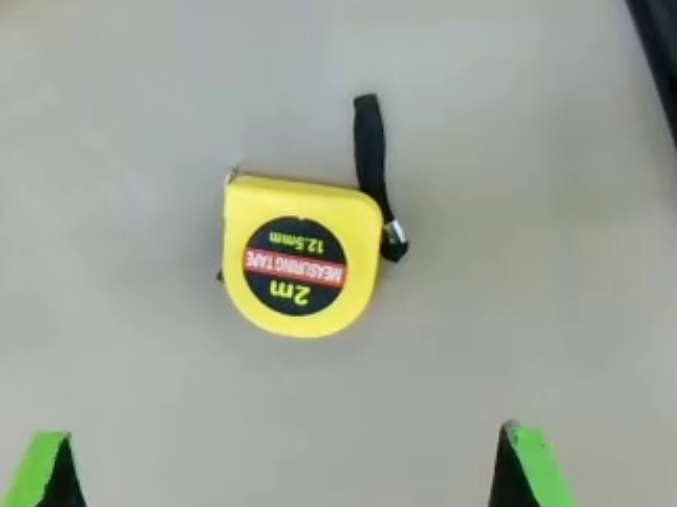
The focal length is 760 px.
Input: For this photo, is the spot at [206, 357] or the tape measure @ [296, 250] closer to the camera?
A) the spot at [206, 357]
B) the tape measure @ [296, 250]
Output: B) the tape measure @ [296, 250]
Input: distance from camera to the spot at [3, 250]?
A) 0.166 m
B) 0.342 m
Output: B) 0.342 m
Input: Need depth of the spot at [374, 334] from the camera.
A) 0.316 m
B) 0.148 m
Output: A) 0.316 m
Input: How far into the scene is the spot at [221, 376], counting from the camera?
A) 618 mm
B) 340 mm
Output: B) 340 mm
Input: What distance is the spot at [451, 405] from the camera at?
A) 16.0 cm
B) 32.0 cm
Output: B) 32.0 cm
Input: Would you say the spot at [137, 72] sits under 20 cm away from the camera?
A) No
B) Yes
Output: A) No
